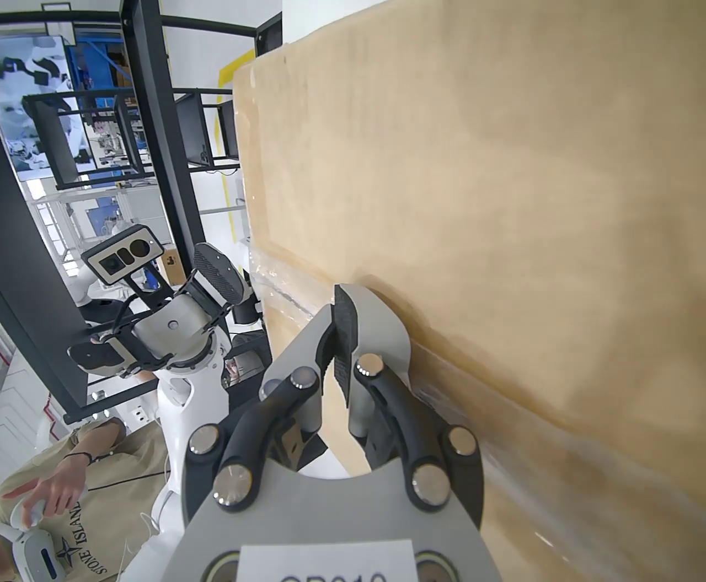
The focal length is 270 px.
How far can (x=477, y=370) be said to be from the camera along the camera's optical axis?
0.300ft

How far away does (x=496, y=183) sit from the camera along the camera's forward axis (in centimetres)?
7.0

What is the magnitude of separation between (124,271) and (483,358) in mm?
318

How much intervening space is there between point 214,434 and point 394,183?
9.2cm

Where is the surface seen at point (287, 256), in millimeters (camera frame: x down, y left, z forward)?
(-20, 37, 164)

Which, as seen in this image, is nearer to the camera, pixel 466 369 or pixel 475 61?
pixel 475 61

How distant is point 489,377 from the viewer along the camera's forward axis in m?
0.089

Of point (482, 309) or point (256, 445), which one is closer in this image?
point (256, 445)

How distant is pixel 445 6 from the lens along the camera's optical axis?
64 mm

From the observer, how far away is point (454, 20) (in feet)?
0.208

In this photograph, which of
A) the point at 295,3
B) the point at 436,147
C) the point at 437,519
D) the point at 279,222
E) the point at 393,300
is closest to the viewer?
the point at 437,519

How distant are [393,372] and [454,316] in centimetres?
3.0

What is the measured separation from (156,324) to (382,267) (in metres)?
0.231

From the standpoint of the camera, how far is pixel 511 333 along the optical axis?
7.9 cm

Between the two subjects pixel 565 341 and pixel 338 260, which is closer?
pixel 565 341

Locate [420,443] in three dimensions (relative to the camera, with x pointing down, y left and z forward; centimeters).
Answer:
(3.6, -1.7, 6.2)

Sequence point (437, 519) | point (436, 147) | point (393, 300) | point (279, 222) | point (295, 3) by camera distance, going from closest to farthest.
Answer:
1. point (437, 519)
2. point (436, 147)
3. point (393, 300)
4. point (279, 222)
5. point (295, 3)

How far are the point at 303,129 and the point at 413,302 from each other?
92 millimetres

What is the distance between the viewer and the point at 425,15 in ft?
0.222

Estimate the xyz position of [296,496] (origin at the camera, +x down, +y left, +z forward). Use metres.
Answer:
(0.042, 0.010, 0.054)

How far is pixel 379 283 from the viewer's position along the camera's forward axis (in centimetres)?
11.2

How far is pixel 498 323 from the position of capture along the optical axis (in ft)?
0.267

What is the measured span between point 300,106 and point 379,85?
0.150 feet
